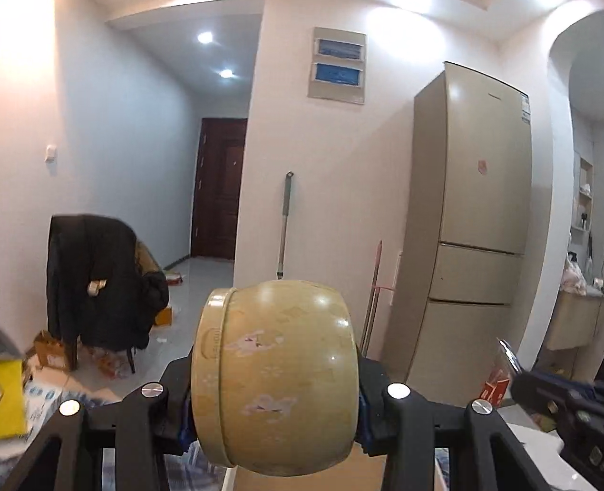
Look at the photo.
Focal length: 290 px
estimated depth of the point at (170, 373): 3.2 inches
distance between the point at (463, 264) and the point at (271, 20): 68.4 inches
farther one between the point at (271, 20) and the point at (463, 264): the point at (271, 20)
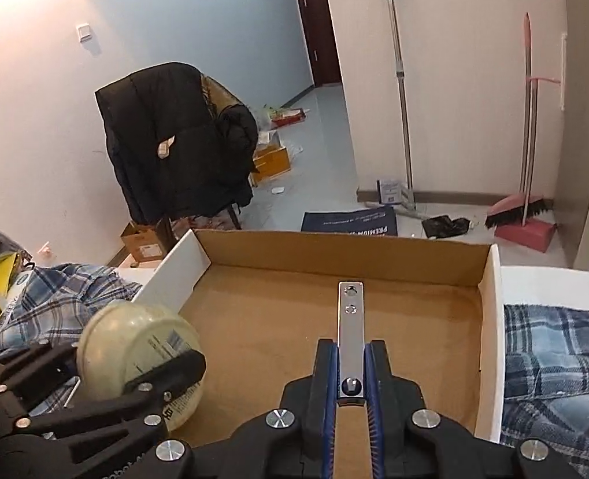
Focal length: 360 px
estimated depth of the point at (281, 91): 135.7 inches
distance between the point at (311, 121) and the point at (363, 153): 60.5 inches
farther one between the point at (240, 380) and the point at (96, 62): the point at (96, 62)
